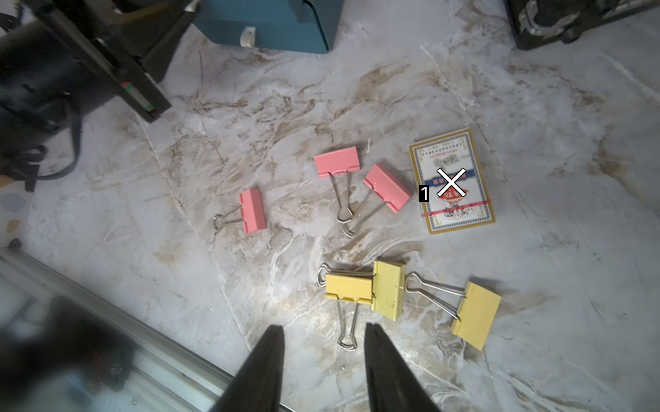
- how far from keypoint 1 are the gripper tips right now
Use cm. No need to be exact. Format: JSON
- {"estimate_cm": 19}
